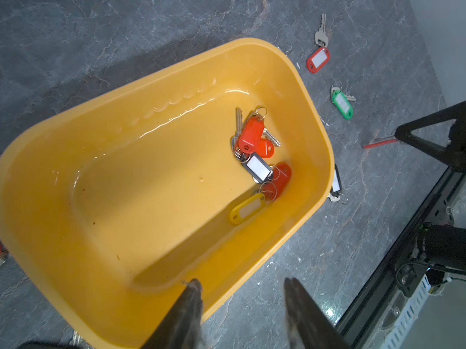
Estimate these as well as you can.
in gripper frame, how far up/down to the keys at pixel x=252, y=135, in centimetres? Up by 2.5 cm
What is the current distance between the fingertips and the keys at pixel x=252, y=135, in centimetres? 16.3 cm
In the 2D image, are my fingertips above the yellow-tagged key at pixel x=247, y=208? No
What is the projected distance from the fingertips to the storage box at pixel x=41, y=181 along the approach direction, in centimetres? 5.5 cm
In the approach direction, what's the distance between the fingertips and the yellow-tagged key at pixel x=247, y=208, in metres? 0.124 m
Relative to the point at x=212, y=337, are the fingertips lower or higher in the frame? Higher
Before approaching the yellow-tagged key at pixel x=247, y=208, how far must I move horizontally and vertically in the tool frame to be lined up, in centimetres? Right by 0.5 cm and down by 4.6 cm
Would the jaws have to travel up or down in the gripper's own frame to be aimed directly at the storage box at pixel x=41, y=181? Up
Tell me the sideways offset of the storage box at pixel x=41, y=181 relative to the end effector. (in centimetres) Left by 13.8 cm
